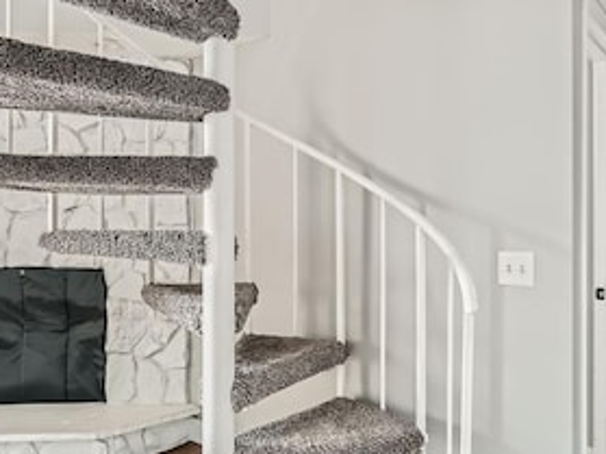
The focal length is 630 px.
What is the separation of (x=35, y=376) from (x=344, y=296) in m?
1.73

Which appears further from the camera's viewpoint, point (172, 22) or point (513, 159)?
point (513, 159)

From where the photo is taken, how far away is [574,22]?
2.02 metres

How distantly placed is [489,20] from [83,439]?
2.42 metres

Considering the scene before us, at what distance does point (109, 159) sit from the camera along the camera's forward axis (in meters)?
1.65

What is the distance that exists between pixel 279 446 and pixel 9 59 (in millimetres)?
1291

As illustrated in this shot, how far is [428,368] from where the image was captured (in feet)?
7.58

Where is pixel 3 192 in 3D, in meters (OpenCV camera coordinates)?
(-1.61, -0.19, 3.32)

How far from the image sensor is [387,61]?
7.94 ft

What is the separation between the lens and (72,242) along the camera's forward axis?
186cm

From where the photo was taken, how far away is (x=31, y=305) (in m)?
3.18

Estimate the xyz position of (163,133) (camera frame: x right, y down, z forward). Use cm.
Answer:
(-75, -50, 336)

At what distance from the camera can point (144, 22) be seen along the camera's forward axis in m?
1.60

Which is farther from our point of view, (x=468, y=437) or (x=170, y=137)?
(x=170, y=137)

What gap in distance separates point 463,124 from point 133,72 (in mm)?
1188

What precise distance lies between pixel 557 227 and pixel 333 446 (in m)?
0.98

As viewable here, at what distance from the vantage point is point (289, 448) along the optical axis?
6.21 ft

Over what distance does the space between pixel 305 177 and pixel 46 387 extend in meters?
1.74

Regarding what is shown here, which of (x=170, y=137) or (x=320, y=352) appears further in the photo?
(x=170, y=137)

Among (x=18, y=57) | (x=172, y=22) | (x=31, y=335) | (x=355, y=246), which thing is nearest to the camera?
(x=18, y=57)

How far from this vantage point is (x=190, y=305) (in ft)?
6.14

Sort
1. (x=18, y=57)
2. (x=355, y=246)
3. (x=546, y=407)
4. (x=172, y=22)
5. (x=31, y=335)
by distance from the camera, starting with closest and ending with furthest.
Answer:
(x=18, y=57) → (x=172, y=22) → (x=546, y=407) → (x=355, y=246) → (x=31, y=335)

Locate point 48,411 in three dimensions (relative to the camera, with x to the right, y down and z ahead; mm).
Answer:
(-1256, 910, 3046)
